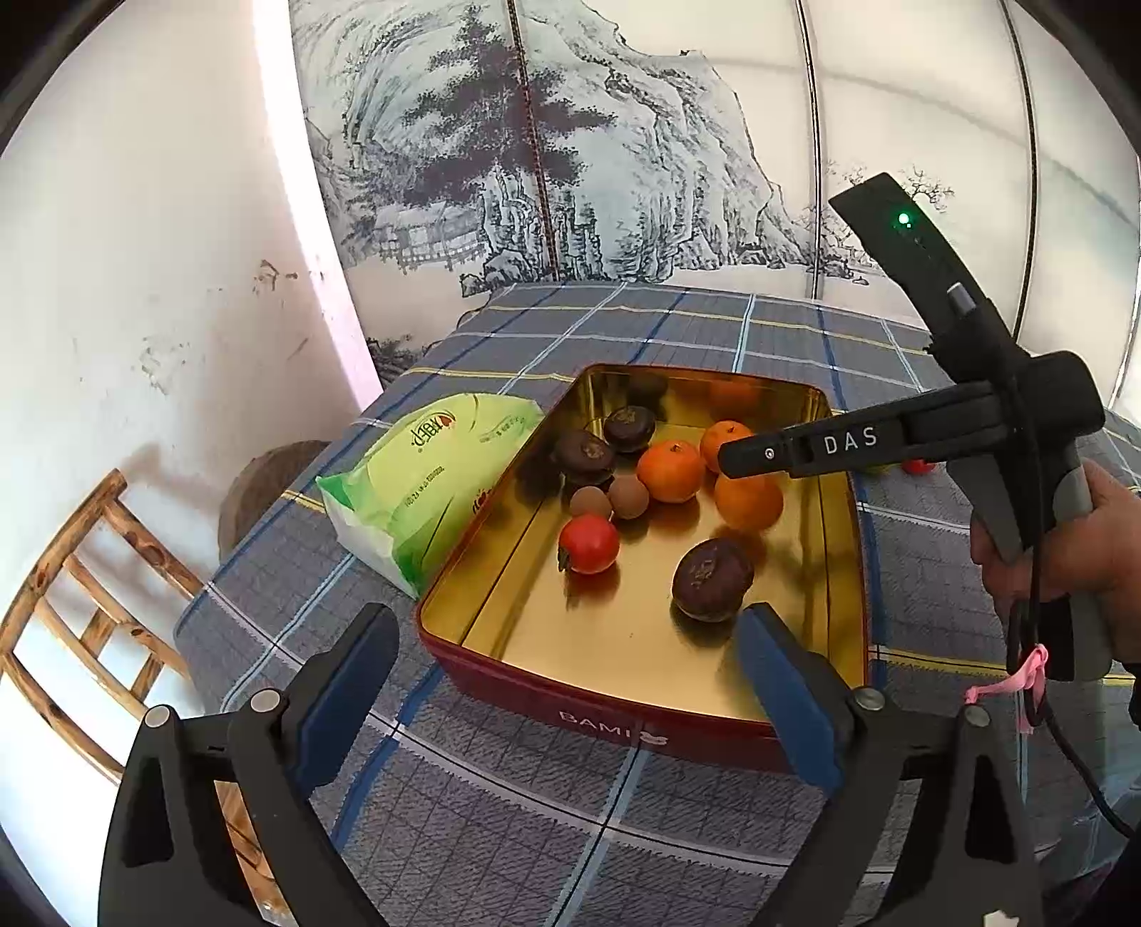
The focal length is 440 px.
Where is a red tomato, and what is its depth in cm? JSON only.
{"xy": [588, 542], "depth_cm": 21.7}
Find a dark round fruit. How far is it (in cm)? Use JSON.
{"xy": [714, 574], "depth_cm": 19.0}
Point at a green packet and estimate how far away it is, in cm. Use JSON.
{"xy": [406, 503], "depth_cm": 21.7}
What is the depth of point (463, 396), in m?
0.28
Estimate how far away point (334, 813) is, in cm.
13.8
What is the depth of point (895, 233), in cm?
9.9
